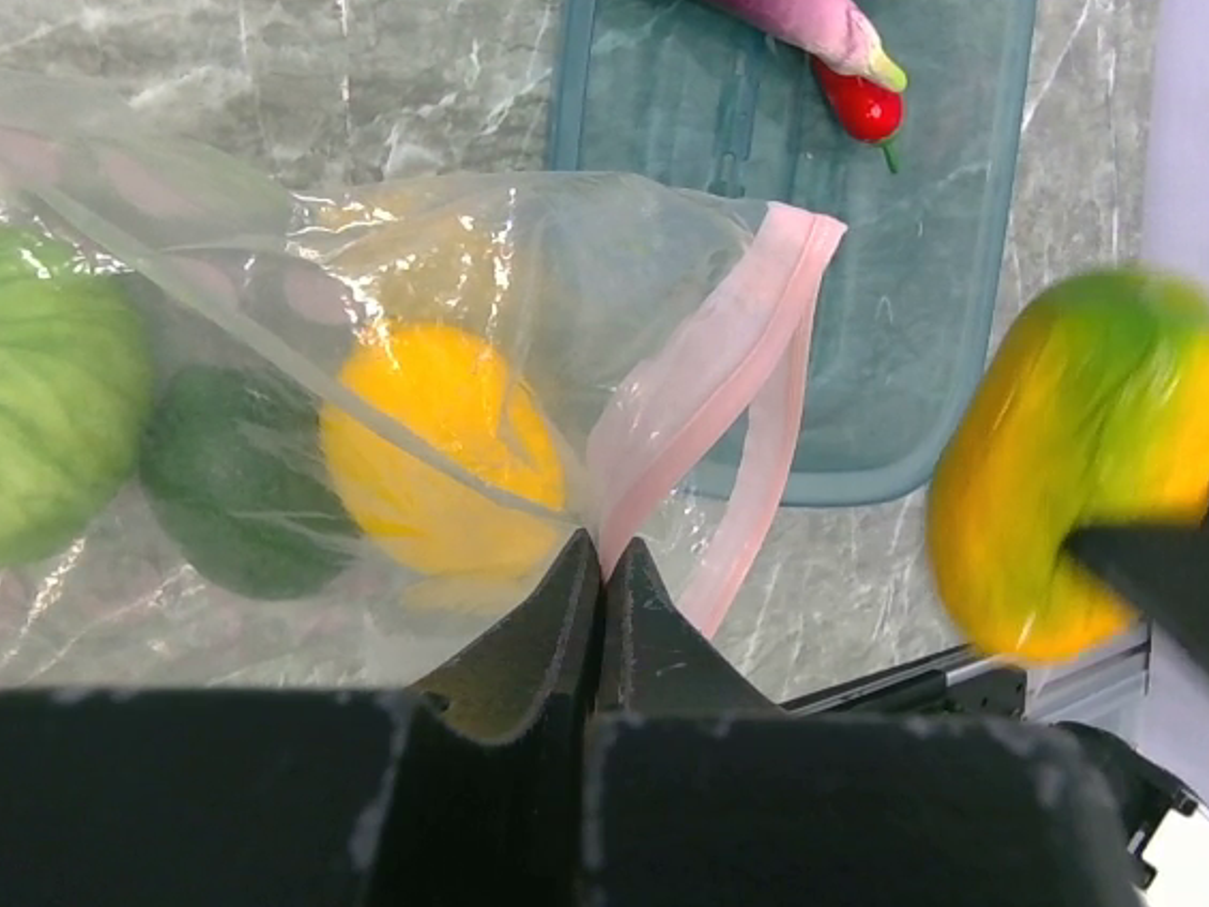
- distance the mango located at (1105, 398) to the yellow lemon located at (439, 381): 18.4 centimeters.
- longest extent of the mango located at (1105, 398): 10.3 centimeters.
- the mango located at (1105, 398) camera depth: 18.5 centimeters.
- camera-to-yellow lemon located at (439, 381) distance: 26.2 centimeters.
